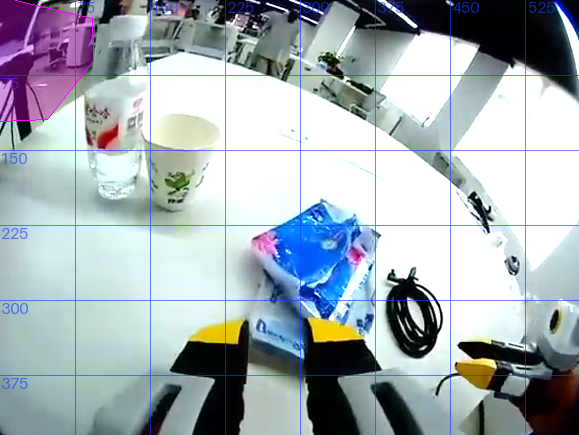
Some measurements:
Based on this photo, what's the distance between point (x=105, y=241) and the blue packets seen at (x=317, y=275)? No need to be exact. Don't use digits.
Twenty centimetres.
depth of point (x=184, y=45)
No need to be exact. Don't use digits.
One hundred seventy-three centimetres.
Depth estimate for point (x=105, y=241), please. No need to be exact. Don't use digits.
Sixteen centimetres.
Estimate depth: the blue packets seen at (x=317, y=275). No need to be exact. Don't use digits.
Nineteen centimetres.
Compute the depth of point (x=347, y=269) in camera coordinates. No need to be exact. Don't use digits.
Twenty-four centimetres.
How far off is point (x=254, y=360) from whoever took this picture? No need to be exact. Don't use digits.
Sixteen centimetres.
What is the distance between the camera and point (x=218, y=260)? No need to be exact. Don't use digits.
Twenty centimetres.
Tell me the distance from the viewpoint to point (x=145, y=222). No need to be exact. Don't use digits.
Nineteen centimetres.
